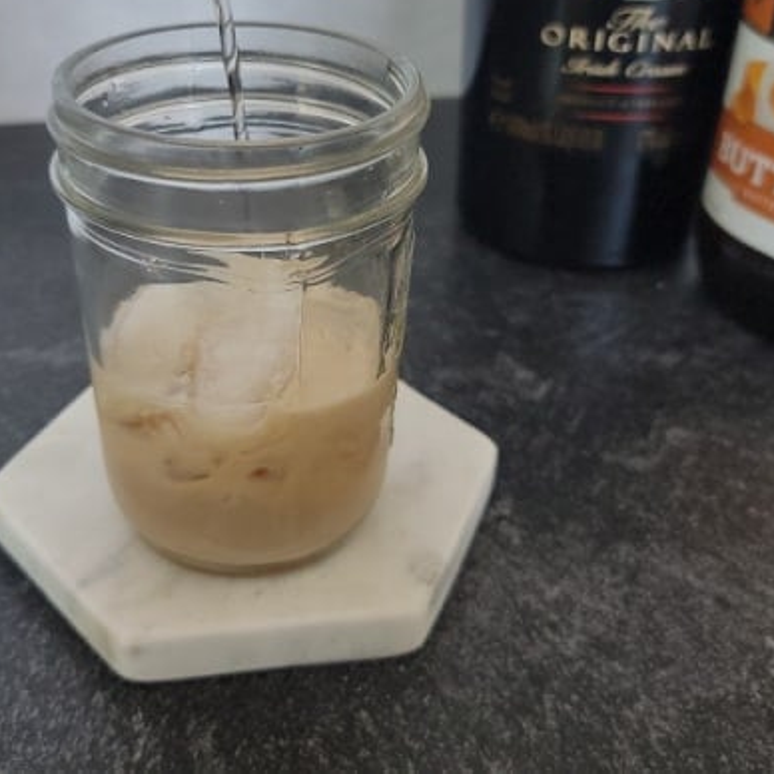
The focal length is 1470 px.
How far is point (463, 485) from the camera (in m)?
0.33
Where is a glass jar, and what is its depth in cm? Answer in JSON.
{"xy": [240, 280], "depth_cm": 29.0}
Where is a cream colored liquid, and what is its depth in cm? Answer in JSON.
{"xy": [246, 419], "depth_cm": 28.3}
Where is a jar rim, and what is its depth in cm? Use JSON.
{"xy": [228, 148], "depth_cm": 25.8}
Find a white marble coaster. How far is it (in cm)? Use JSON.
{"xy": [258, 605], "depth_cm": 29.8}
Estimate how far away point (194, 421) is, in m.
0.28
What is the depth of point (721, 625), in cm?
30.9
